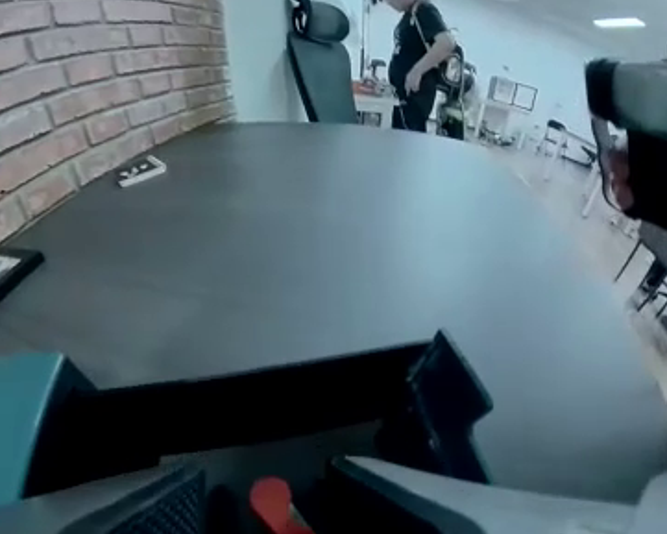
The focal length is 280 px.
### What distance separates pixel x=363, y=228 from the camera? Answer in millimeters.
296

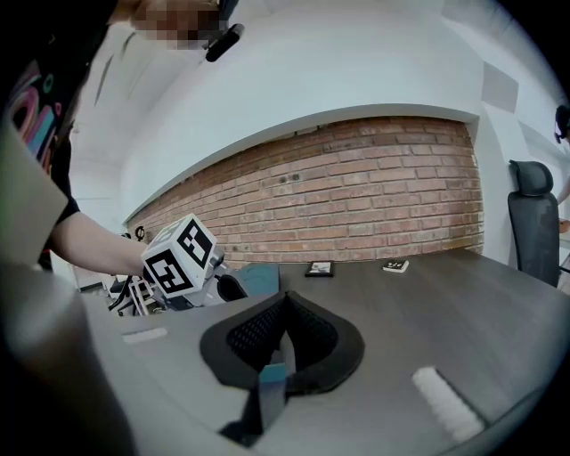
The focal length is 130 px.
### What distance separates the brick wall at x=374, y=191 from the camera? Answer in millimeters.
520

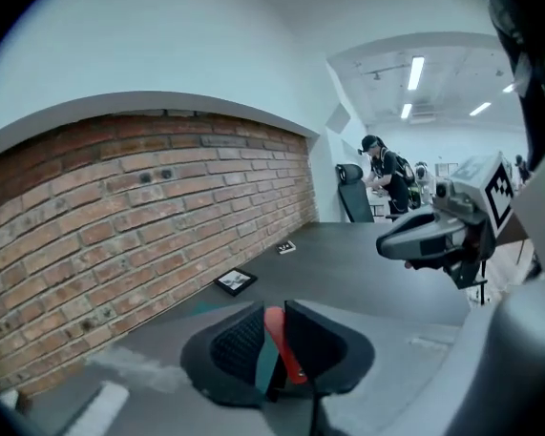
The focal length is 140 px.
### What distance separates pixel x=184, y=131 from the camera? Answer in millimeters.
440

